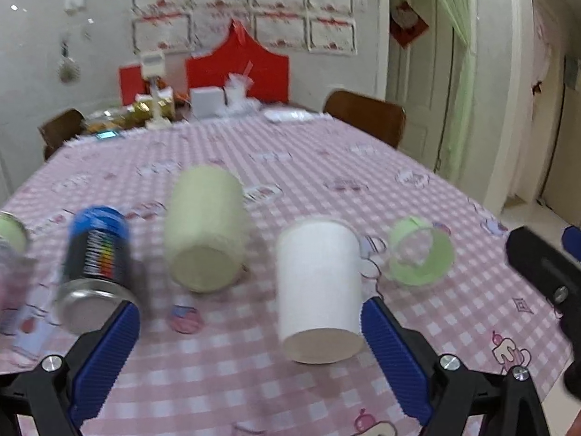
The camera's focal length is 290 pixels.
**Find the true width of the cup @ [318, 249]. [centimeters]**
5.5 centimeters

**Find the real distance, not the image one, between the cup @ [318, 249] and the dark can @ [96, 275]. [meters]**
roughly 0.146 meters

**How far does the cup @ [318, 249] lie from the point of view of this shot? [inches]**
About 7.4 inches from the camera.

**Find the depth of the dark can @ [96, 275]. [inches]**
Roughly 6.6 inches from the viewpoint.

